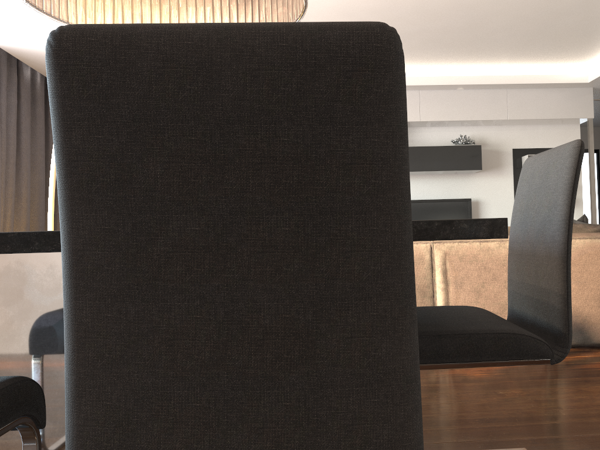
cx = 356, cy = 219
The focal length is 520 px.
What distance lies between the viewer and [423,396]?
2276 mm

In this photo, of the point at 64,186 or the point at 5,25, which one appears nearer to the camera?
the point at 64,186

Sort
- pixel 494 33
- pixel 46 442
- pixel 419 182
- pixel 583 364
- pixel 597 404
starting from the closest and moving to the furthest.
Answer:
1. pixel 46 442
2. pixel 597 404
3. pixel 583 364
4. pixel 494 33
5. pixel 419 182

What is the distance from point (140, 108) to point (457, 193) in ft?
21.8

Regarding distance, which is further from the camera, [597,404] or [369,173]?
[597,404]

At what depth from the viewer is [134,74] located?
521 millimetres

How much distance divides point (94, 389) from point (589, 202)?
7715mm

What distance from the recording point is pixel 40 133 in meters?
5.69

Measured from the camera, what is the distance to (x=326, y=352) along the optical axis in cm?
57

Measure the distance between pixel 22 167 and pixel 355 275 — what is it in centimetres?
594

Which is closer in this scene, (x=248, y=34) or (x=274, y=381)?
(x=248, y=34)

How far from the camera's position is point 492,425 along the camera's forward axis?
75.8 inches

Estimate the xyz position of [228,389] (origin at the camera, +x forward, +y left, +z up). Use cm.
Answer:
(56, 14, -19)

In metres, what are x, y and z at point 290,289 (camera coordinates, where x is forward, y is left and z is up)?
(0.57, 0.07, -0.08)

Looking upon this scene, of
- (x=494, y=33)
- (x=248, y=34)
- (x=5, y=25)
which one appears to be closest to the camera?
(x=248, y=34)

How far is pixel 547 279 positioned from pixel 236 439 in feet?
3.34

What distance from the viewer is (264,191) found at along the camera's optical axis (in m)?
0.55

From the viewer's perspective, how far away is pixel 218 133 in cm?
54

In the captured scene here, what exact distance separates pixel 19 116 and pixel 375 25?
601 cm

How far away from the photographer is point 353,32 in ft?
1.74

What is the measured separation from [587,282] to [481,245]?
25.0 inches

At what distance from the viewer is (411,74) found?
6.49 metres

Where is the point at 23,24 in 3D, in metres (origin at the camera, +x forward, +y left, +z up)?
(4.23, 2.73, 1.60)
